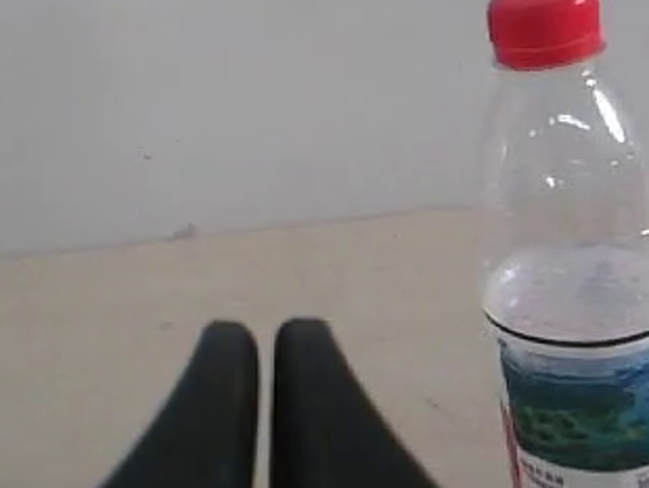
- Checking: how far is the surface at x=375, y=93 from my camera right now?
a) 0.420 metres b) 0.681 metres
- b
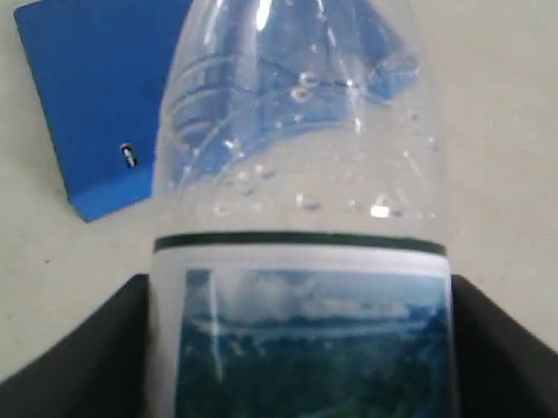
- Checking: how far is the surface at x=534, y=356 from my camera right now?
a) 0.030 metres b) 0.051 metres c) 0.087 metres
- c
